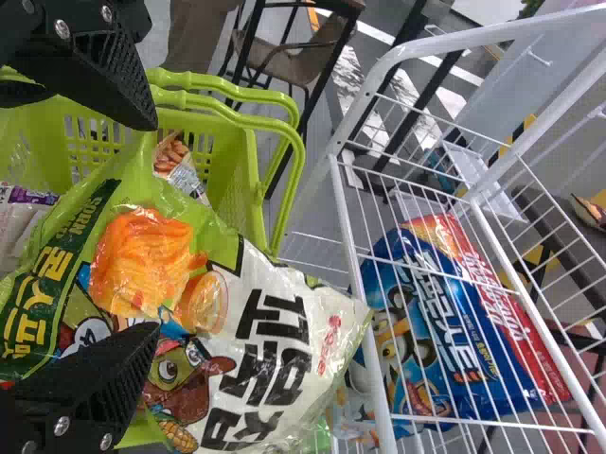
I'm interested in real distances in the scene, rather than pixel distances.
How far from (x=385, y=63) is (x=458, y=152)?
1783 millimetres

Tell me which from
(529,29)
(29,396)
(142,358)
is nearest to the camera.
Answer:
(29,396)

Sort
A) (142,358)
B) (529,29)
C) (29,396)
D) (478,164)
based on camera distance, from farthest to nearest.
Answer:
(478,164) > (529,29) > (142,358) > (29,396)

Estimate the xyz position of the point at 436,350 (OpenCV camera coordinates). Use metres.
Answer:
(0.150, 0.147, 0.434)

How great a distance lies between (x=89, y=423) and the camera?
10.5cm

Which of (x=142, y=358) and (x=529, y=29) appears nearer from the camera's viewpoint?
(x=142, y=358)

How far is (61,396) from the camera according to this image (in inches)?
3.92

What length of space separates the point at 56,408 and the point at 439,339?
1.371 ft

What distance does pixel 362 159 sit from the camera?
2.538 metres

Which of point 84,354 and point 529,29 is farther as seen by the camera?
point 529,29

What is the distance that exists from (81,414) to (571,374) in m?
0.468

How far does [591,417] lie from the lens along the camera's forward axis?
1.207 ft

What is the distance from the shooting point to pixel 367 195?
89.34 inches

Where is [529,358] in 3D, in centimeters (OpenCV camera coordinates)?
(25.3, 15.3, 42.1)

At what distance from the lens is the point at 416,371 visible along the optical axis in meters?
0.447

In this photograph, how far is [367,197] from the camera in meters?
2.262

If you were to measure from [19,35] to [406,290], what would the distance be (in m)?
0.472

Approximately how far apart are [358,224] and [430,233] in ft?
5.007

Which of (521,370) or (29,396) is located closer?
(29,396)

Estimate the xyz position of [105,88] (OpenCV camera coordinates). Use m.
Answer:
(-0.067, -0.045, 0.123)

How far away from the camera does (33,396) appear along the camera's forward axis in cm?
9.7

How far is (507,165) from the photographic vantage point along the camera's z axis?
0.544 metres

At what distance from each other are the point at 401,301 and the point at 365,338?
0.619 ft
